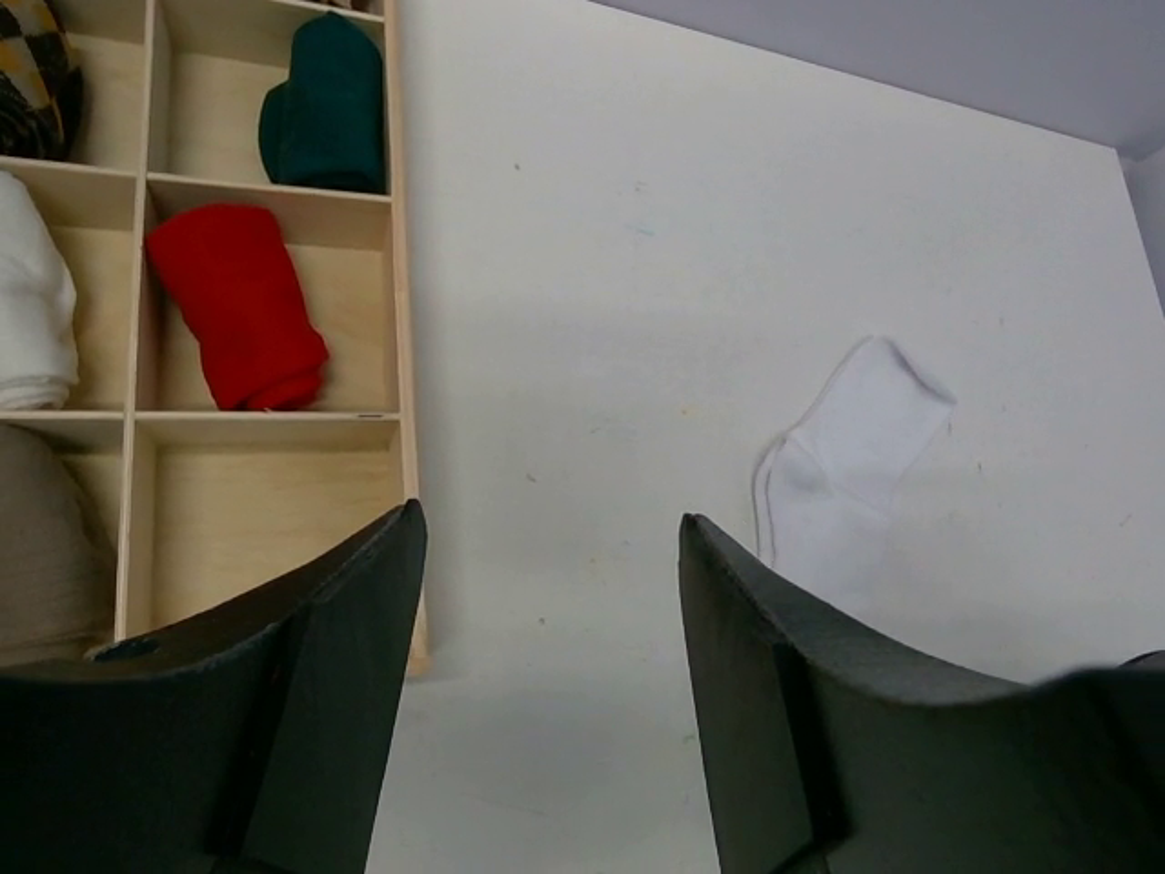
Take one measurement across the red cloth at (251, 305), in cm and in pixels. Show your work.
Real size: about 5.2 cm
Endpoints: (194, 332), (300, 284)
Size in pixels = sqrt((300 - 194)^2 + (332 - 284)^2) = 116 px
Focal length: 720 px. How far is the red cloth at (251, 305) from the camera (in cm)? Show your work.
Depth = focal length * real size / size in pixels = 720 * 5.2 / 116 = 32.3 cm
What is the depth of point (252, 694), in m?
0.07
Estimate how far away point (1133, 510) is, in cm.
55.1
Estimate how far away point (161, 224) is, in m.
0.30
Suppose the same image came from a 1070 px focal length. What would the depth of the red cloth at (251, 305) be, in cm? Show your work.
Depth = focal length * real size / size in pixels = 1070 * 5.2 / 116 = 48.0 cm
